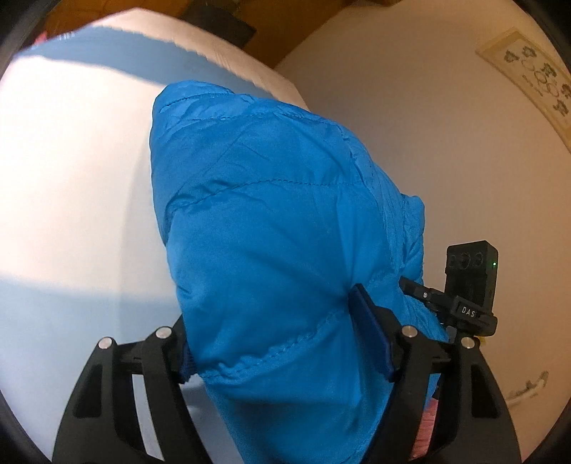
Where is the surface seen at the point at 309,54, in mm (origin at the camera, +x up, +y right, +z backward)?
(1952, 253, -1755)

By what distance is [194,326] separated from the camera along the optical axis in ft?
0.249

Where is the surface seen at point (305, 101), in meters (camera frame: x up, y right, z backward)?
(1.168, 0.172, -1.665)

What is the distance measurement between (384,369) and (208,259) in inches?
3.29

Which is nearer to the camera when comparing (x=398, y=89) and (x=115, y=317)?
(x=115, y=317)

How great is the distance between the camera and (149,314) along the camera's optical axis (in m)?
0.128

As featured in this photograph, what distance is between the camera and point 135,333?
0.113 metres

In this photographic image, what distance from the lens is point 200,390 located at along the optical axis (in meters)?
0.120

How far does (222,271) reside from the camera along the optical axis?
8.6cm

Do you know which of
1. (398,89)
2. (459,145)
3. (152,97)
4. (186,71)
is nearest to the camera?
(152,97)

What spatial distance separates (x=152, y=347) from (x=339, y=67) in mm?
2082

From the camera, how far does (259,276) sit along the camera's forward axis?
0.091 m

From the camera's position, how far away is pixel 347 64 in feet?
4.521

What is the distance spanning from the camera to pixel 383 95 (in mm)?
1138

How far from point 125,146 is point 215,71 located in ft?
1.316

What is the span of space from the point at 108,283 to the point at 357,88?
175.1 cm

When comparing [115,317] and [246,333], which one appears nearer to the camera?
[246,333]
